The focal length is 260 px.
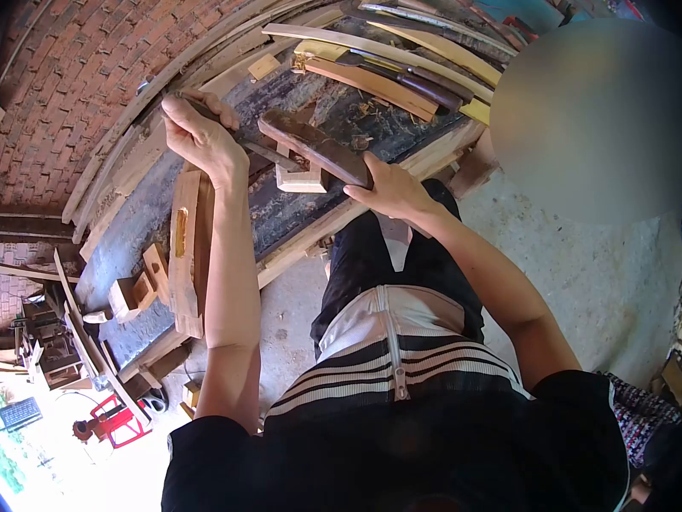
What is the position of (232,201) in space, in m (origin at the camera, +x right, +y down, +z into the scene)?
(-0.115, -0.059, 0.260)

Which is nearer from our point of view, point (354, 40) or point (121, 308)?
point (354, 40)

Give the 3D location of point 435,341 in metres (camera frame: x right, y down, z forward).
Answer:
(0.089, 0.079, 0.225)

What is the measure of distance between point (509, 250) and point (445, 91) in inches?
36.65

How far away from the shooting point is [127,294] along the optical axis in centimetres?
50.7

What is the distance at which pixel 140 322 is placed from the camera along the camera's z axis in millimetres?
568

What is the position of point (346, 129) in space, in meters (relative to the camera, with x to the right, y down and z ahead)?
(0.012, -0.246, 0.472)

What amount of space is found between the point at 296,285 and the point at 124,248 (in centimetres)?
76.1

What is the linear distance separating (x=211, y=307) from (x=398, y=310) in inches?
10.22

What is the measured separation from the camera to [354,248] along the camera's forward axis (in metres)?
0.61

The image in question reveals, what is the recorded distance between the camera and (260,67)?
483 mm

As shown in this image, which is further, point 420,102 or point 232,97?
point 232,97

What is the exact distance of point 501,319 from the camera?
0.28m

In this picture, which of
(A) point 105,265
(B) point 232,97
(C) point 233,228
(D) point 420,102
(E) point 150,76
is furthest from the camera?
(E) point 150,76

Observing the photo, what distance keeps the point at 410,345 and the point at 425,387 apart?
51 mm

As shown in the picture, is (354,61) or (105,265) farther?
(105,265)

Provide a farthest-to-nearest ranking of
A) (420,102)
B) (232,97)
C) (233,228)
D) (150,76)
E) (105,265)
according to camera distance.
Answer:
(150,76) → (105,265) → (232,97) → (420,102) → (233,228)

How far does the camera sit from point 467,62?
0.41 metres

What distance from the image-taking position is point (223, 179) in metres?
0.25

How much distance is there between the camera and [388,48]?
440 mm

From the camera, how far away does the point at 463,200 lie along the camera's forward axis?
3.420 ft

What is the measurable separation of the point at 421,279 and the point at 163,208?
0.63m

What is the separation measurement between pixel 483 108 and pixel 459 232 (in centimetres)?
32.2
